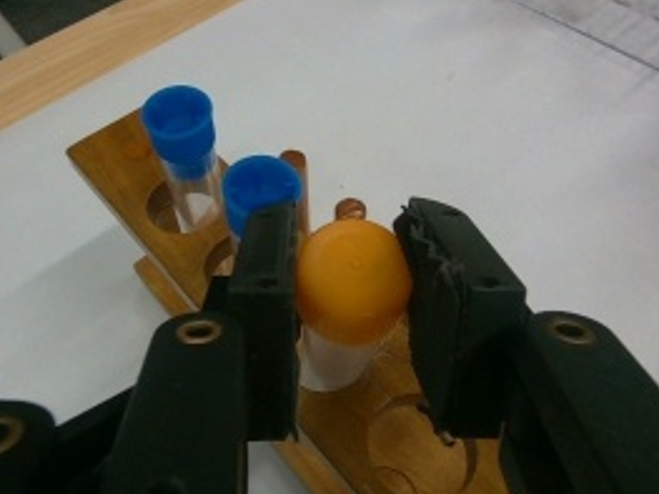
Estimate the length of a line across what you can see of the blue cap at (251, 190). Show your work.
True span ≈ 1.3 cm
Edge pixels: (227, 205), (289, 167)
Apparent span = √((289 − 227)² + (205 − 167)²) = 73 px
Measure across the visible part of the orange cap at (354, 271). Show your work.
True span ≈ 2.1 cm
Edge pixels: (354, 219), (354, 344)
Apparent span = 344 − 219 = 125 px
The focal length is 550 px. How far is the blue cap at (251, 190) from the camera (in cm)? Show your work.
Depth = focal length × true span / apparent span = 550 × 1.3 / 73 = 9.8 cm
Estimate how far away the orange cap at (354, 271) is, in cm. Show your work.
Depth = focal length × true span / apparent span = 550 × 2.1 / 125 = 9.2 cm
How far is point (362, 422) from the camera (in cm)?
11.9
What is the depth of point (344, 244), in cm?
8.9
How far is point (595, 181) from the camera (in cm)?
26.0
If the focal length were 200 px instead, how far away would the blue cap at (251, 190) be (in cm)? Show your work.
Depth = focal length × true span / apparent span = 200 × 1.3 / 73 = 3.6 cm
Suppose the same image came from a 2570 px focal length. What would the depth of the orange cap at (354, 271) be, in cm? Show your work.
Depth = focal length × true span / apparent span = 2570 × 2.1 / 125 = 43.2 cm
